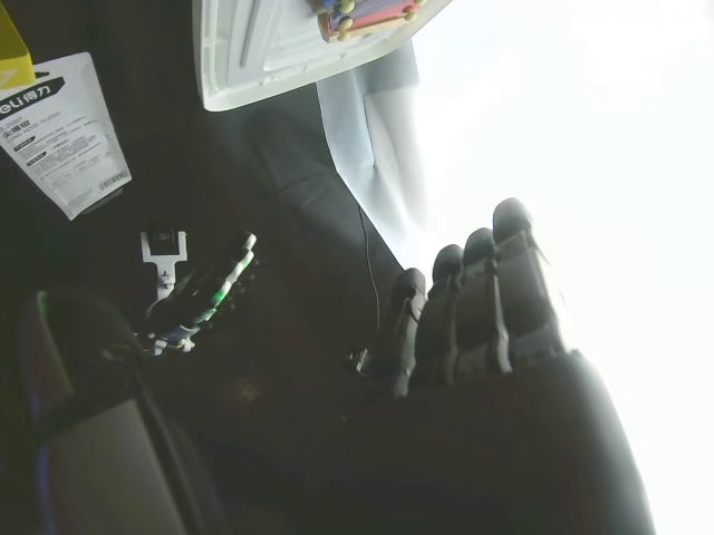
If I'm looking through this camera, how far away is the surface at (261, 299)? Around 71 centimeters.
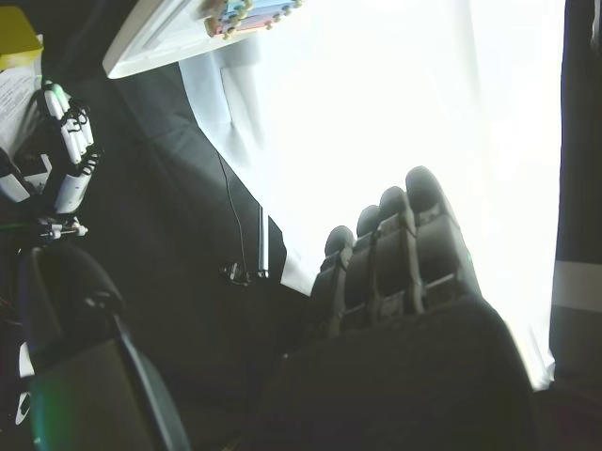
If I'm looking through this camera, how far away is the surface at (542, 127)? Around 35 centimeters.
